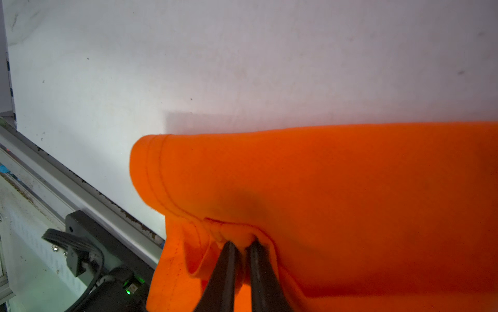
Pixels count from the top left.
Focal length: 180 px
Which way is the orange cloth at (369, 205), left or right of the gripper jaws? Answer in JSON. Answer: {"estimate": "right"}
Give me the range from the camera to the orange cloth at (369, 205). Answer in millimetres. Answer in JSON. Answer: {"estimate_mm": 66}
